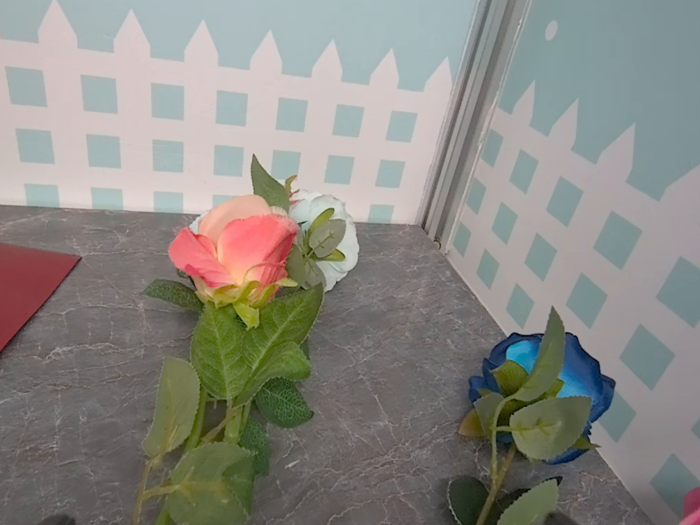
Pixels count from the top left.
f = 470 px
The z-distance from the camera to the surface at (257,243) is 266 millimeters.
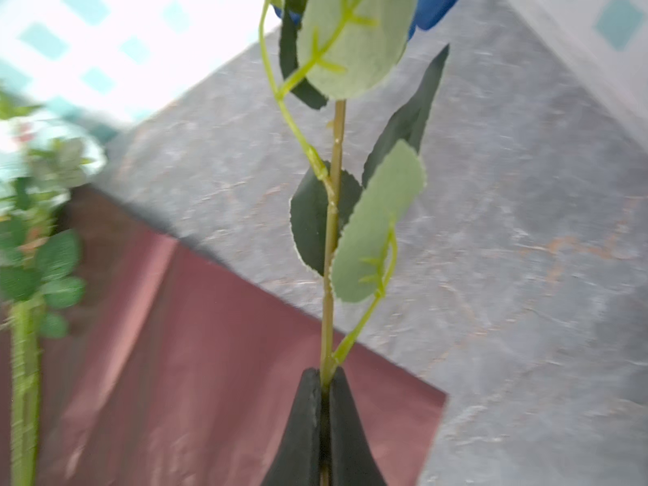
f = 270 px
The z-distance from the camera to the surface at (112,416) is 255 millimeters.
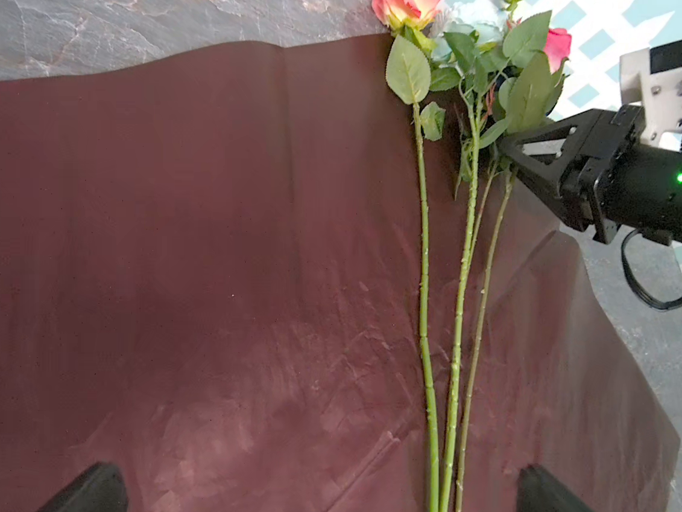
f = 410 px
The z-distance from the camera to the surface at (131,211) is 218 millimeters.
